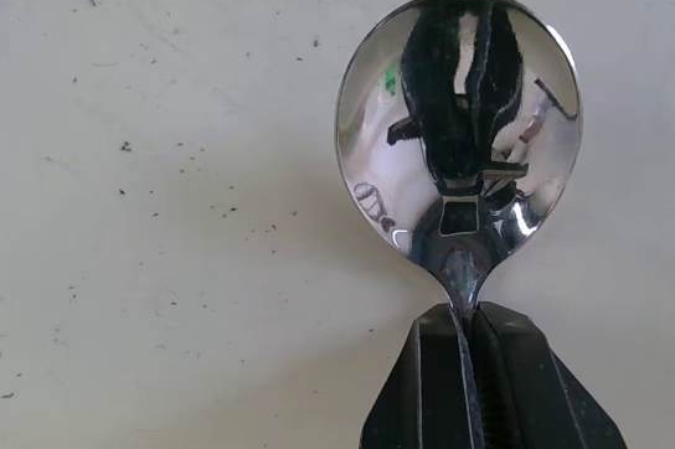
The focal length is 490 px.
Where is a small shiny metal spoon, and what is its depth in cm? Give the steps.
Pixel: (459, 107)
Endpoints: (377, 230), (539, 20)
Size in the image = sqrt((539 - 377)**2 + (230 - 20)**2) = 265 px
Physical size ~ 4.4 cm
Distance from the camera = focal length * physical size / size in the image = 490 * 4.4 / 265 = 8.1 cm
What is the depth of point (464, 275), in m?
0.094
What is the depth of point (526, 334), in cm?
8.2
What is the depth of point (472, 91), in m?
0.083
